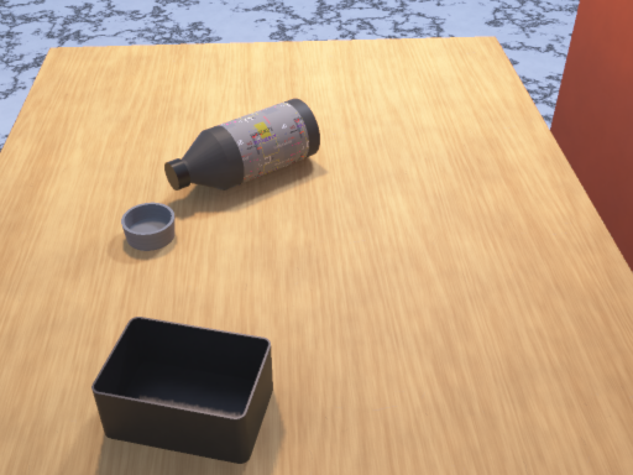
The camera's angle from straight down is 51 deg.
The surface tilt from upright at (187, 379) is 90 deg.
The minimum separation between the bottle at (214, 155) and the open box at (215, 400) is 201 millimetres.
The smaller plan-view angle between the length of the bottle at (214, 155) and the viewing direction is 53 deg.
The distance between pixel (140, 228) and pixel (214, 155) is 101 millimetres.
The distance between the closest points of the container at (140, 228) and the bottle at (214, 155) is 24 millimetres.
